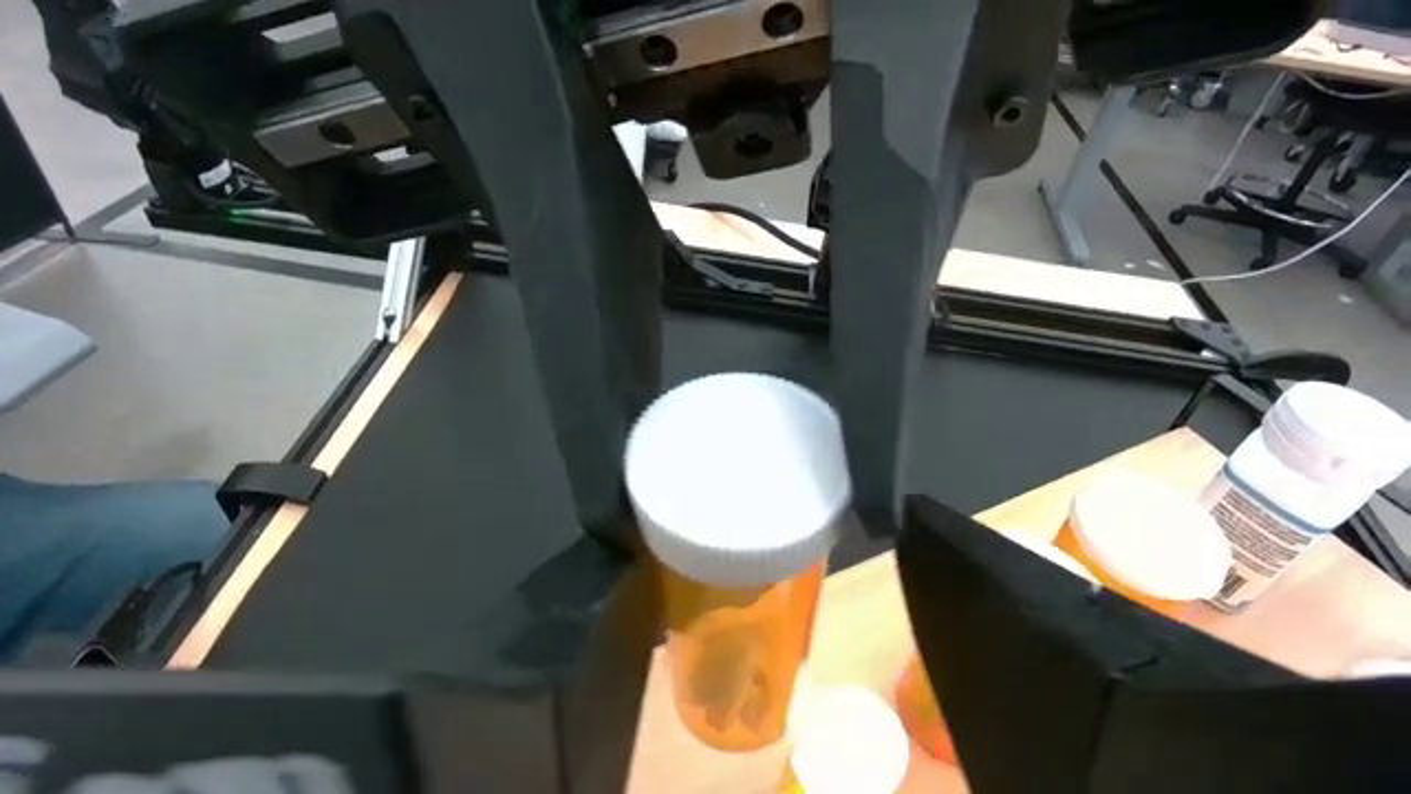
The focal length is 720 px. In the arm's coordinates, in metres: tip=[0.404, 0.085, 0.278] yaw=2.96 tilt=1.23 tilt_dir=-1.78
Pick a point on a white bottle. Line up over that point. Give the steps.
White bottle: pixel (1304, 497)
Where the gripper would land: (776, 523)
Error right in the image ≈ 0.202 m
Error up in the image ≈ 0.093 m
Image right, in the arm's axes = (cos(yaw), sin(yaw)) = (cos(2.96), sin(2.96)) = (-0.984, 0.181)
Image up, in the arm's axes = (-sin(yaw), cos(yaw)) = (-0.181, -0.984)
Move = error right · image right + error up · image up = 0.202 · (-0.984, 0.181) + 0.093 · (-0.181, -0.984) = (-0.216, -0.055) m
New position = tip + move = (0.404, 0.085) + (-0.216, -0.055) = (0.188, 0.030) m
Length of the move = √((-0.216)² + (-0.055)²) = 0.223 m
Lined up already (within 0.02 m)? 0.223 ≥ 0.02, so no
